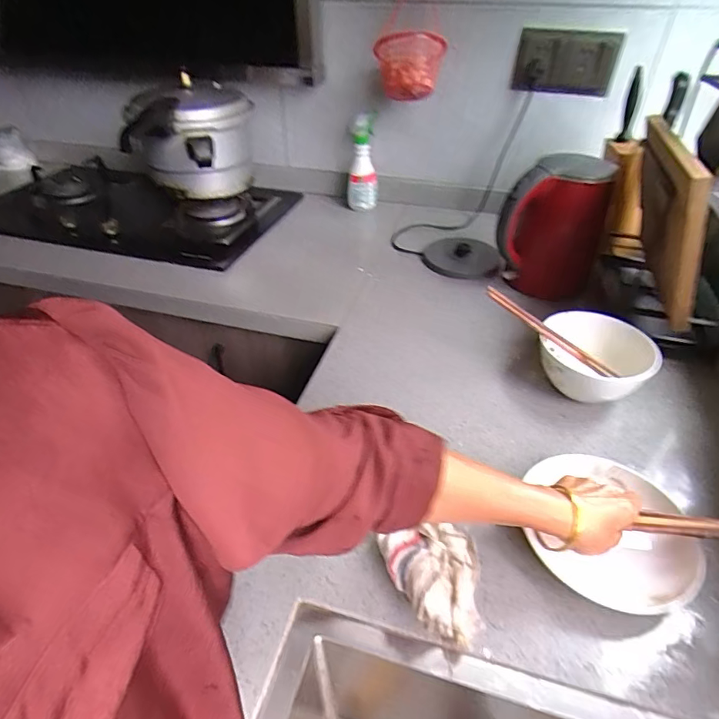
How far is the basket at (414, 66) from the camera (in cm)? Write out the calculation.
Edge pixels: (372, 50), (446, 50)
Actual size ≈ 16.4 cm
Size in pixels = 446 − 372 = 74 px
Focal length ≈ 470 px
Depth = focal length × actual size ÷ size in pixels = 470 × 16.4 ÷ 74 = 104.2 cm
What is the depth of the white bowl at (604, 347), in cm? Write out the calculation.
Edge pixels: (539, 356), (662, 356)
Actual size ≈ 18.1 cm
Size in pixels = 662 − 539 = 123 px
Depth = focal length × actual size ÷ size in pixels = 470 × 18.1 ÷ 123 = 69.2 cm
